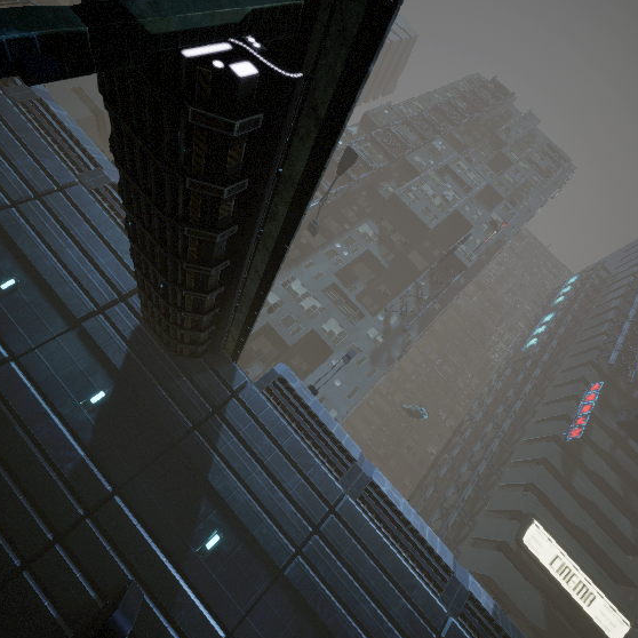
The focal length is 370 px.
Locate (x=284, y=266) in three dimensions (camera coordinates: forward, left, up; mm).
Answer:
(35840, 3422, 5129)

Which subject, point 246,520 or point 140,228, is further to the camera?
point 246,520

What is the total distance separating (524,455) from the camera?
3603cm

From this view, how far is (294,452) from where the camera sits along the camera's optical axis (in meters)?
14.9

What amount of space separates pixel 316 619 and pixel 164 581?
5439 mm

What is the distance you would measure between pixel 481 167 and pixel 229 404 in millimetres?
52934

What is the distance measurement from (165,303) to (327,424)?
9096 mm

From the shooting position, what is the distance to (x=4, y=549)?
10.9m

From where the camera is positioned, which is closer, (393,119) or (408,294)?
(408,294)

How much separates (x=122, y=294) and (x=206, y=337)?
15.9 ft

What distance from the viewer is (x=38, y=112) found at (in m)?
17.8

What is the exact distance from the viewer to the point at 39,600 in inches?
422

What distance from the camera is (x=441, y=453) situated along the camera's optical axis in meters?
44.4

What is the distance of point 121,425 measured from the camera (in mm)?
13402

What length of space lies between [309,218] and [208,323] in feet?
92.2

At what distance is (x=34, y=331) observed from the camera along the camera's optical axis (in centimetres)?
1373

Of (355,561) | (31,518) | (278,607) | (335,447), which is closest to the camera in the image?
(31,518)

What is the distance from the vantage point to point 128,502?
12.7 metres

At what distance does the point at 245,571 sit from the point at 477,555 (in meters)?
25.2

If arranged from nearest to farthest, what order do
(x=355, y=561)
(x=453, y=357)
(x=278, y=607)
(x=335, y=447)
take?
(x=278, y=607) → (x=355, y=561) → (x=335, y=447) → (x=453, y=357)

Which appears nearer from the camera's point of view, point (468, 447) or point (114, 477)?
point (114, 477)

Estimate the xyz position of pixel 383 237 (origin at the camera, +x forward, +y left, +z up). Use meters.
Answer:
(42.03, -7.43, 9.44)

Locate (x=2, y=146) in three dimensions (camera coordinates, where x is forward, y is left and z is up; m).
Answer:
(16.09, 13.95, 7.60)
